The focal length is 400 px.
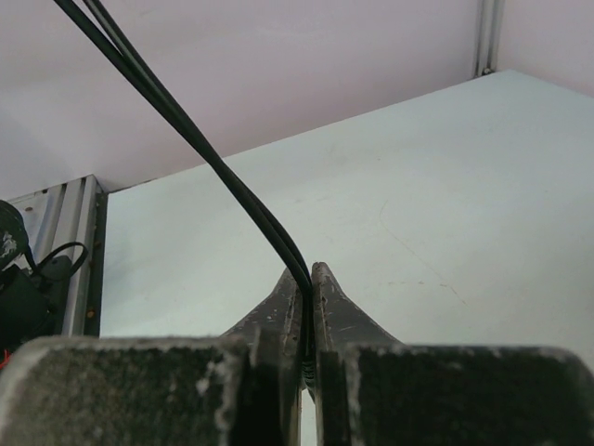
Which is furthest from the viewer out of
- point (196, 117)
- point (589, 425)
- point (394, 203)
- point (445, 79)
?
point (445, 79)

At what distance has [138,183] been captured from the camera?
675 mm

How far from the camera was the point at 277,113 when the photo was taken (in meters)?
0.684

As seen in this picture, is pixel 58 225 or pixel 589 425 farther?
pixel 58 225

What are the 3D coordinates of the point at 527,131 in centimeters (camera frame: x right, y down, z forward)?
(30.9, -12.3, 52.2)

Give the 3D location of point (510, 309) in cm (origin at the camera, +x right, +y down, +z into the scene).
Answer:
(17.5, 7.1, 31.9)

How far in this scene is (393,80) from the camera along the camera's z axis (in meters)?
0.718

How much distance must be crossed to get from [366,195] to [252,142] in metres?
0.294

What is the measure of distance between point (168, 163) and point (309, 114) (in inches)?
10.04

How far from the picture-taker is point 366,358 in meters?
0.033

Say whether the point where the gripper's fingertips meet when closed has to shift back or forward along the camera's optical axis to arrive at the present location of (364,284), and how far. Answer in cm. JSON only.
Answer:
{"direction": "forward", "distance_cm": 22.0}

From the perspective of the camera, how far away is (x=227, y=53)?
1.995 ft

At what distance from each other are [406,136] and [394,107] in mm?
102

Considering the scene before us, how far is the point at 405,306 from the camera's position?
342 millimetres

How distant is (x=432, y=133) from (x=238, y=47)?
1.044 ft

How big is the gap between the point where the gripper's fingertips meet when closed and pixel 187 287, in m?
0.288

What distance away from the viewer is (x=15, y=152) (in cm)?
59.3

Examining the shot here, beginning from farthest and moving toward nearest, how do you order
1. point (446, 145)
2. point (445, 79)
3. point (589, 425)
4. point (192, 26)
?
1. point (445, 79)
2. point (192, 26)
3. point (446, 145)
4. point (589, 425)

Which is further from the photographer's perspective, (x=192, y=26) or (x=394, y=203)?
(x=192, y=26)

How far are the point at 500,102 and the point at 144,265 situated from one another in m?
0.554

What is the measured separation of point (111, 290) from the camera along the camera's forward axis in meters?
0.427

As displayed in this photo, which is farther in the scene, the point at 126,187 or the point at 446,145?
the point at 126,187

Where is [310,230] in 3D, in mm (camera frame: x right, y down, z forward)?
(15, 9, 442)

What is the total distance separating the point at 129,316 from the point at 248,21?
1.468 feet

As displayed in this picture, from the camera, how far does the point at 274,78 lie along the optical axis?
0.651m

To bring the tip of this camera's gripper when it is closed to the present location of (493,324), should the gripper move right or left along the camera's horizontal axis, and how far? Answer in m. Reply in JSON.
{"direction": "right", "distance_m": 0.152}

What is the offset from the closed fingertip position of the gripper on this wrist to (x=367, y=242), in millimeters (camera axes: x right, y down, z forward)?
(69, 2, 264)
